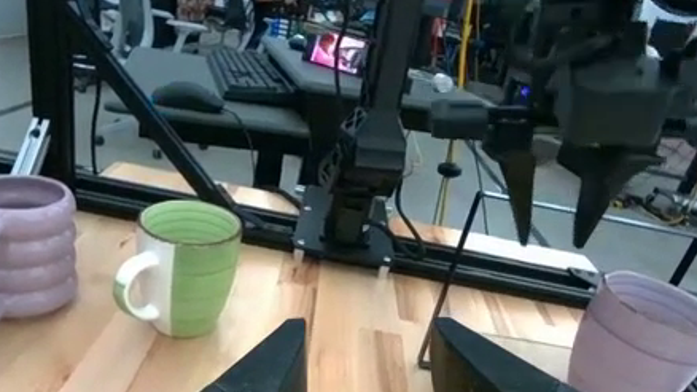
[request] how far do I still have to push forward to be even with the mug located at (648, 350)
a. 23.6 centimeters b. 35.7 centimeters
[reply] a.
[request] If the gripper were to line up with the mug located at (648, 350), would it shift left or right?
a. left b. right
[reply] b.
